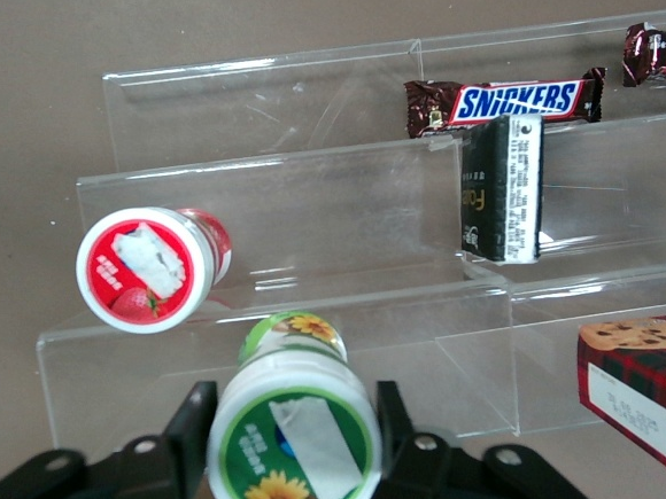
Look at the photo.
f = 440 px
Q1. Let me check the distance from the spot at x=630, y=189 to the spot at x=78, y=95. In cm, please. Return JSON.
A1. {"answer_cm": 43.8}

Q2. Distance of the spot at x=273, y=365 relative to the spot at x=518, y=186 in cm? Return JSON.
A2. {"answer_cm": 15.5}

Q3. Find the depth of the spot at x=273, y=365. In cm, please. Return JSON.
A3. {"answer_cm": 13.4}

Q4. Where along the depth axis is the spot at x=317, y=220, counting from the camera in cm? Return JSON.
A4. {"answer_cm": 27.6}

